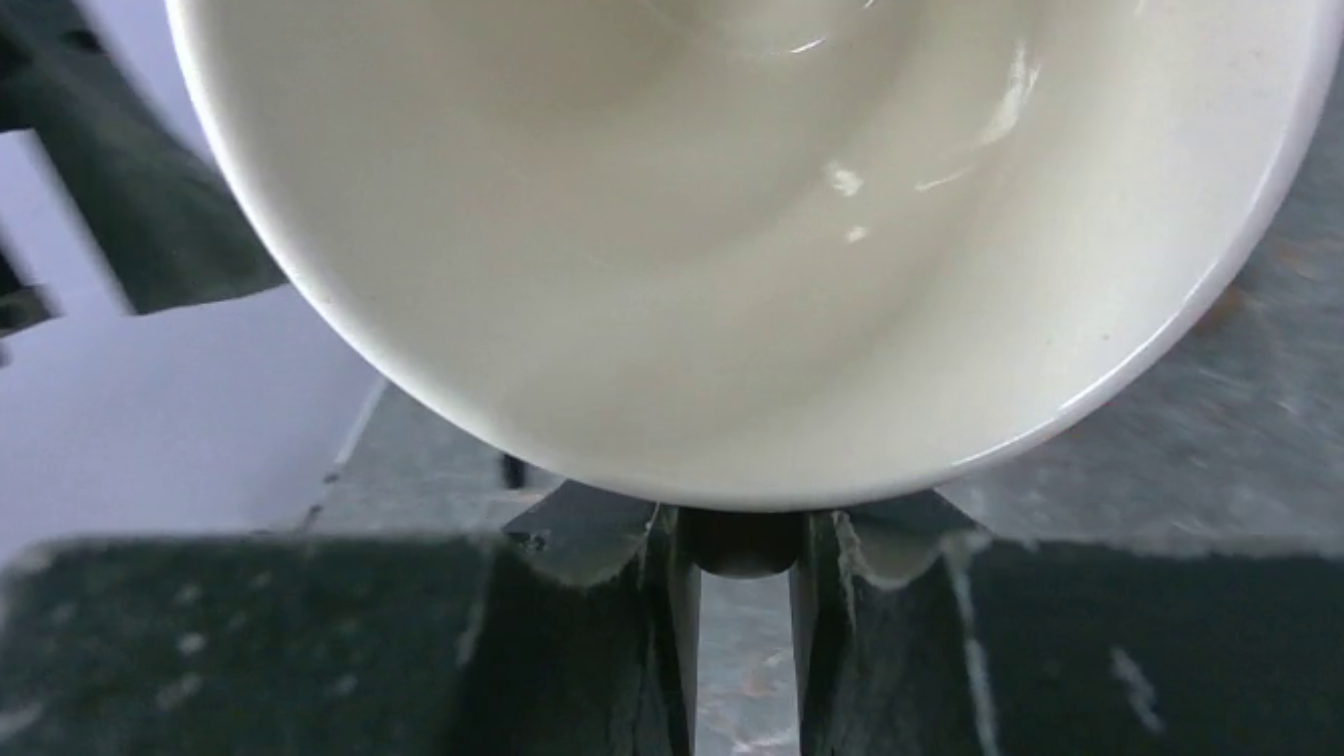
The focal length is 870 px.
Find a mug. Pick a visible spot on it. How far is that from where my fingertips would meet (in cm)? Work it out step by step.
Where the fingertips would meet: pixel (747, 378), depth ≈ 15.0 cm
Mug: pixel (758, 115), depth ≈ 12.3 cm
Forward = object depth - fingertip depth = 12.3 - 15.0 = -2.7 cm
Right of the fingertips ≈ 0.2 cm
Down from the fingertips ≈ -4.0 cm
Total distance = sqrt(forward^2 + right^2 + down^2) = sqrt((-2.7)^2 + 0.2^2 + (-4.0)^2) = 4.8 cm
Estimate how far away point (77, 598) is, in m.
0.033
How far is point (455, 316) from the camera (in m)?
0.085
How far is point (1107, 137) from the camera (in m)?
0.089
